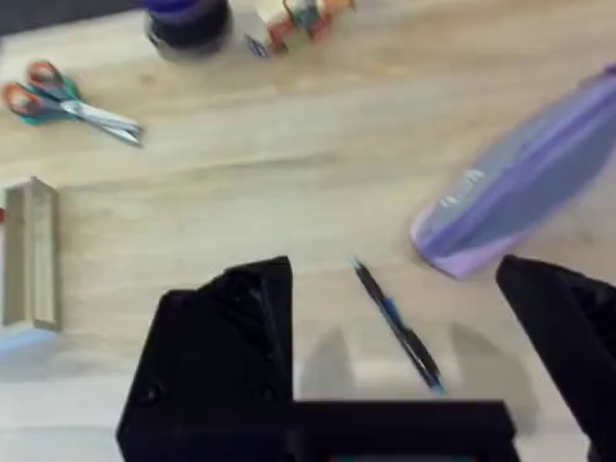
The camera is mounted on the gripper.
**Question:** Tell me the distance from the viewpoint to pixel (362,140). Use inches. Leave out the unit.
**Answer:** 20.5

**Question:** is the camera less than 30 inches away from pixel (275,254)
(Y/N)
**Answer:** Y

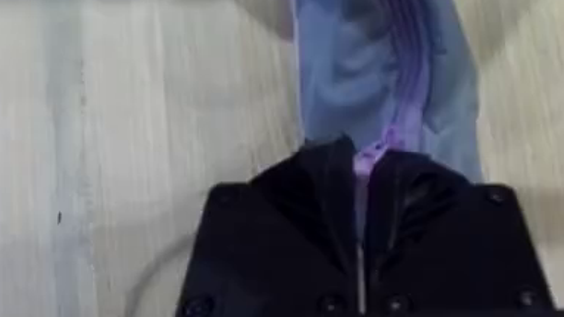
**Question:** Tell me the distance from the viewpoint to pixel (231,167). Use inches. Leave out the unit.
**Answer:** 12.4

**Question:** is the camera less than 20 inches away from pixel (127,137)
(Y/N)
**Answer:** Y

